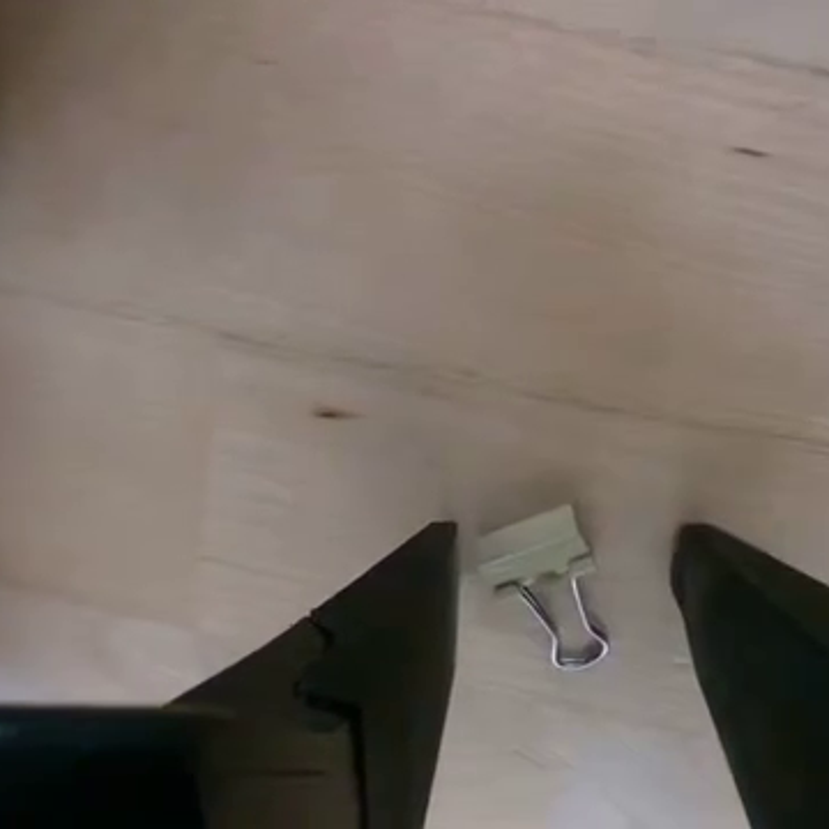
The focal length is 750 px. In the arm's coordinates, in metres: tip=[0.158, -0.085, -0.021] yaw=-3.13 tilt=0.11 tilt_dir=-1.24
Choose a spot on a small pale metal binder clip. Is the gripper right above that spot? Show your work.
Small pale metal binder clip: pixel (546, 579)
Going straight down, the gripper lands at: (552, 551)
Gap right in the picture ≈ -0.001 m
Gap up in the picture ≈ -0.004 m
Picture right, in the arm's axes = (cos(yaw), sin(yaw)) = (cos(-3.13), sin(-3.13)) = (-1.000, -0.012)
Picture up, in the arm's axes = (-sin(yaw), cos(yaw)) = (0.012, -1.000)
Move = gap right × picture right + gap up × picture up = -0.001 × (-1.000, -0.012) + (-0.004) × (0.012, -1.000) = (0.001, 0.004) m
Goal = tip + move = (0.158, -0.085) + (0.001, 0.004) = (0.159, -0.081) m
Length of the move = √(0.001² + 0.004²) = 0.004 m
Lined up (within 0.02 m)? 0.004 < 0.02, so yes
